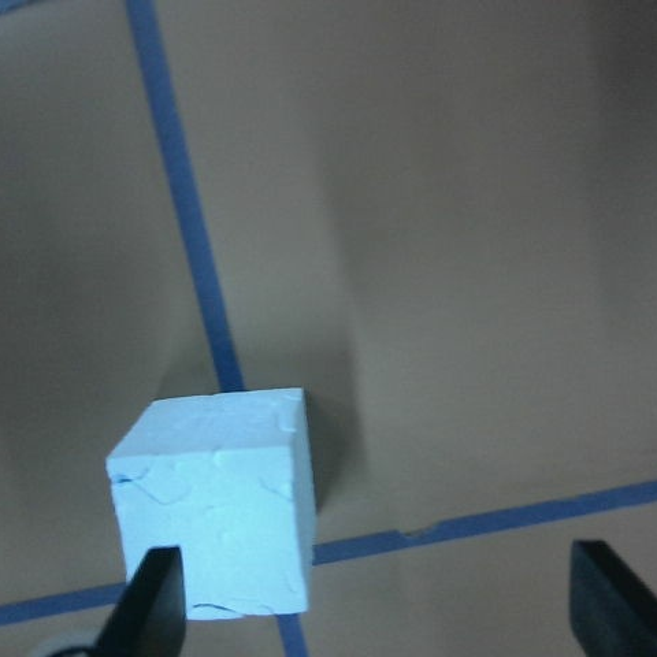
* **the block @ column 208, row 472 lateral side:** left
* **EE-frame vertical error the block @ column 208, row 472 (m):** 0.008 up
